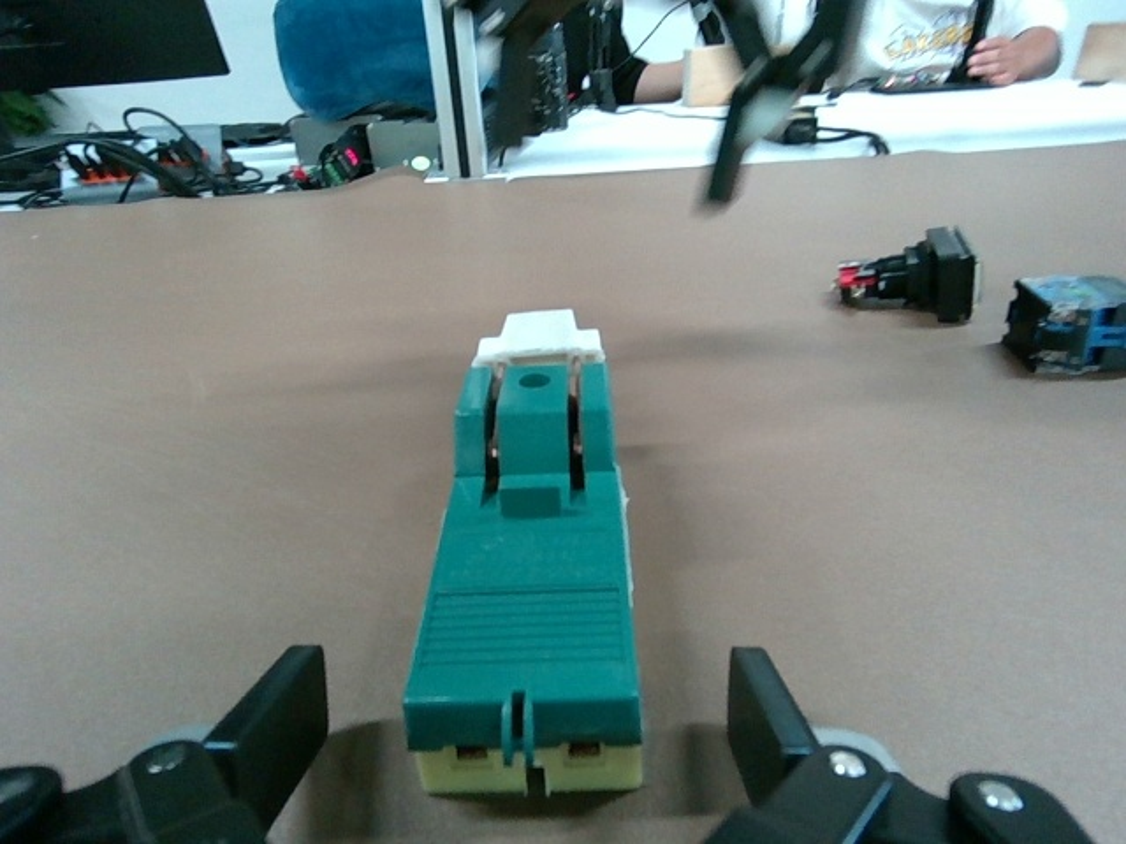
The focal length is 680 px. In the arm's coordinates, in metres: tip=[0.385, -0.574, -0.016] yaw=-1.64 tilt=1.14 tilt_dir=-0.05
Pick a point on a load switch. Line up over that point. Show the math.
Load switch: pixel (528, 581)
Spot straight below the gripper: (525, 687)
Offset right in the image ~ 0.003 m
Offset up in the image ~ -0.002 m
Image right, in the arm's axes = (cos(yaw), sin(yaw)) = (cos(-1.64), sin(-1.64)) = (-0.069, -0.998)
Image up, in the arm's axes = (-sin(yaw), cos(yaw)) = (0.998, -0.069)
Move = offset right * image right + offset up * image up = 0.003 * (-0.069, -0.998) + (-0.002) * (0.998, -0.069) = (-0.002, -0.003) m
New position = tip + move = (0.385, -0.574) + (-0.002, -0.003) = (0.383, -0.577) m
Distance to move = sqrt((-0.002)**2 + (-0.003)**2) = 0.004 m
Lined up before the move (within 0.02 m)? 0.004 < 0.02, so yes
